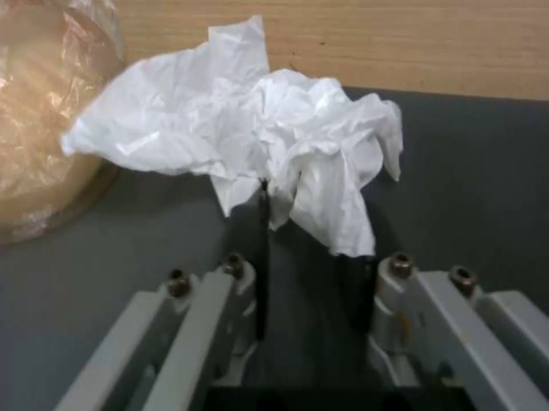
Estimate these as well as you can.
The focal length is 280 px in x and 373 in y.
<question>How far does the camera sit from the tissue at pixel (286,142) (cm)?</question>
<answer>around 11.7 centimetres</answer>
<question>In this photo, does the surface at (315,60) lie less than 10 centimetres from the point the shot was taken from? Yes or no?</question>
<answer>no</answer>
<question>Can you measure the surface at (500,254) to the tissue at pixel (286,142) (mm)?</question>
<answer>around 95 millimetres</answer>
